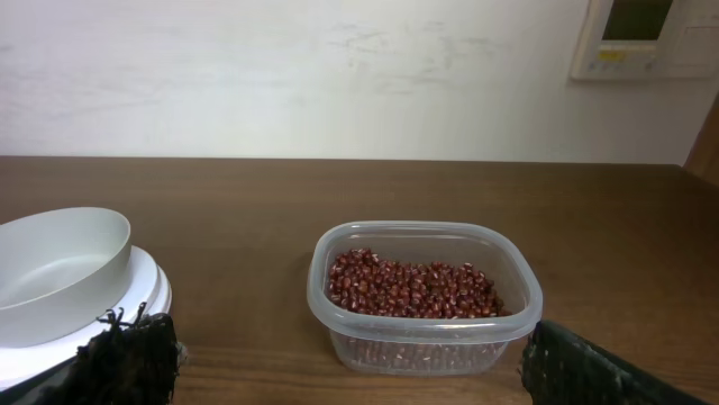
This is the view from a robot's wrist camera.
Can you tell me how I should move the hand, sideways, vertically and forward or back, to get to the container near column 402, row 347?
=> Right by 3.0cm, down by 11.6cm, forward by 10.7cm.
Estimate how much forward motion is left before the fingertips come level with the bowl near column 65, row 246.
=> 19.2cm.
lateral delta fingertips to the bowl near column 65, row 246
=> Left by 25.1cm.
